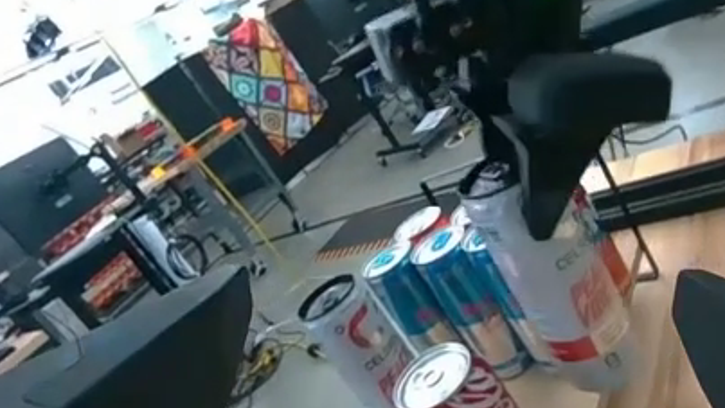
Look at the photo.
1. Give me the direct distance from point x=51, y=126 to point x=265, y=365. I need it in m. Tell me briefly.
Just about 2.99m.
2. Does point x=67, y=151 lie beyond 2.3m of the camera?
Yes
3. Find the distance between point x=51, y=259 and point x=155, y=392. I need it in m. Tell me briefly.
About 3.34m, straight-line.
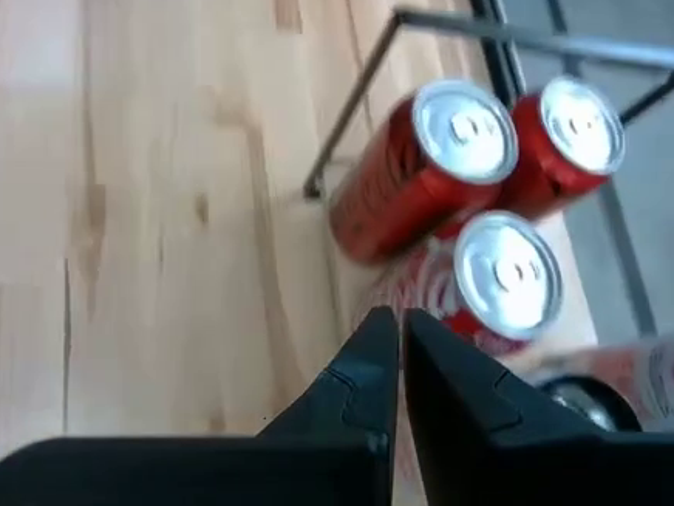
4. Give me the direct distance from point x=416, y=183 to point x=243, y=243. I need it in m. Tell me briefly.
Just about 0.17m.
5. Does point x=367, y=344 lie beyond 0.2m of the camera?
No
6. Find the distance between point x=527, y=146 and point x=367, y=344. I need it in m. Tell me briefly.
About 0.20m, straight-line.
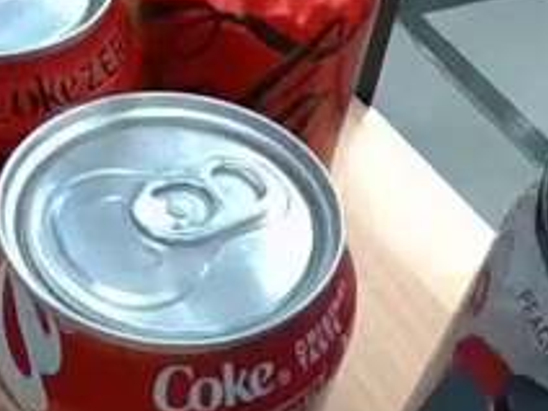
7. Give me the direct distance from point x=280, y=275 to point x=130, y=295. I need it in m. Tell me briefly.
Just about 0.02m.
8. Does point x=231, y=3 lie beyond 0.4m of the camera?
No
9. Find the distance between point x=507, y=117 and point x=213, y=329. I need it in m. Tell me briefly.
About 1.78m, straight-line.
